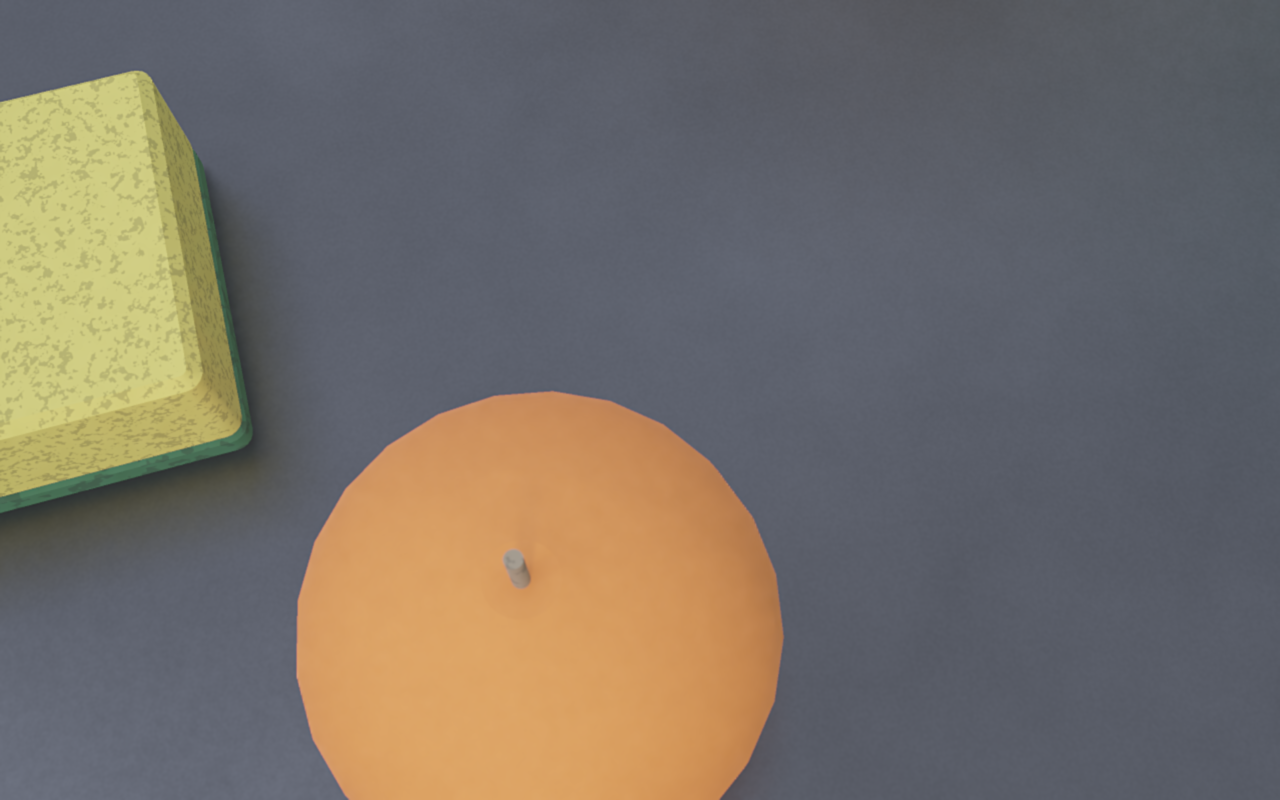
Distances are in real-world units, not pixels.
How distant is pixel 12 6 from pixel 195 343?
4.55 inches

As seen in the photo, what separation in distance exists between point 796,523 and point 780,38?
0.349ft

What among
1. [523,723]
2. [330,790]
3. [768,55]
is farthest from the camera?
[768,55]

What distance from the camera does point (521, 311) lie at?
0.816 ft

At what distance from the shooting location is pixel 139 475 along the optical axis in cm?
23.6

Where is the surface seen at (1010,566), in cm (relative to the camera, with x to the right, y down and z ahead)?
(6.6, 3.0, 22.9)

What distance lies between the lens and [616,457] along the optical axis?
6.84 inches

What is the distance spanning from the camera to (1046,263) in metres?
0.252

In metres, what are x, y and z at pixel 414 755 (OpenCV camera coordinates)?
(-0.028, 0.045, 0.162)

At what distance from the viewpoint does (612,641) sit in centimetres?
16.1

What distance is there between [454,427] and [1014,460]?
0.364 ft

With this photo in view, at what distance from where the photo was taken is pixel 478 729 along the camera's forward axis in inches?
6.27

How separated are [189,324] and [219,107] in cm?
7.2

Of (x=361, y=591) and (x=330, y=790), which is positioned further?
(x=330, y=790)

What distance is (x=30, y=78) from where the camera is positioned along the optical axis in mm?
270

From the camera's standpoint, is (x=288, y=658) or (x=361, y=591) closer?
(x=361, y=591)

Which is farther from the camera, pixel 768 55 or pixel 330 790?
pixel 768 55

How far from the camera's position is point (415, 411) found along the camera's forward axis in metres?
0.241

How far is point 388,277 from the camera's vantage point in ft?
0.826

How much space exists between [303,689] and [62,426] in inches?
2.68

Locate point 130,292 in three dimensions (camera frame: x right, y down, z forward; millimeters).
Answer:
(-86, -18, 215)

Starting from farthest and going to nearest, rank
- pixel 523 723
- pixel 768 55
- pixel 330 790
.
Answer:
1. pixel 768 55
2. pixel 330 790
3. pixel 523 723

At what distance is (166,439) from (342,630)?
76 millimetres
